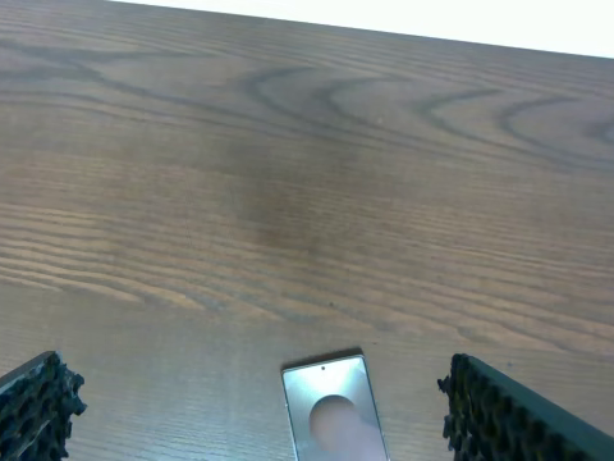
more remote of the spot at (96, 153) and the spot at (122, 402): The spot at (96, 153)
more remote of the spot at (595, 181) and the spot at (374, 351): The spot at (595, 181)
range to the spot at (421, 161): 45.9 centimeters
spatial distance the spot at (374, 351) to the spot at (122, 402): 23.2 centimeters
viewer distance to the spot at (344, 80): 48.2 centimeters
